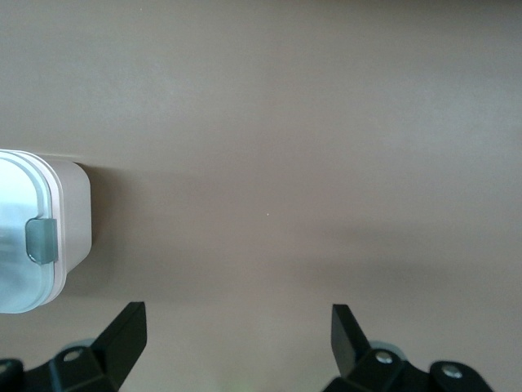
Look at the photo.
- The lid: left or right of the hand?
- left
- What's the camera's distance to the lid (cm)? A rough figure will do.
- 43 centimetres
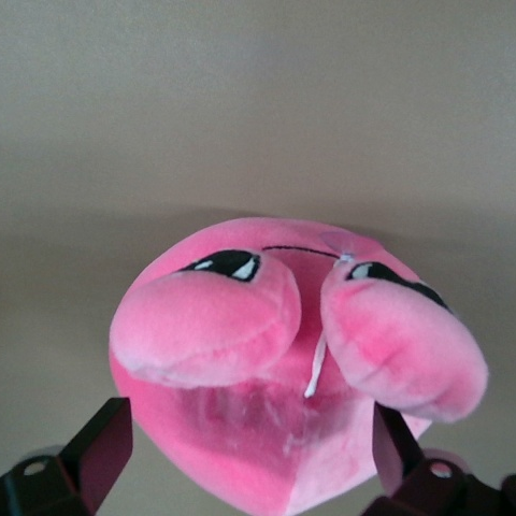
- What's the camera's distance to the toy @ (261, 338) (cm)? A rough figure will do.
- 12 centimetres
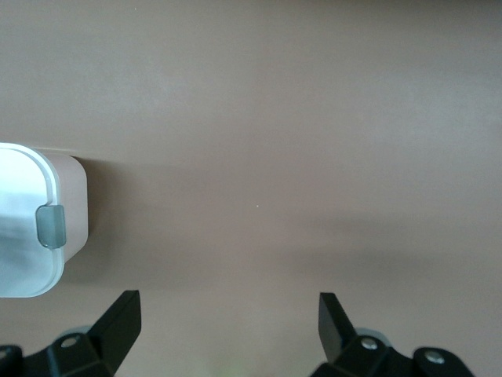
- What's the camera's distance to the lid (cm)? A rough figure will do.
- 44 centimetres
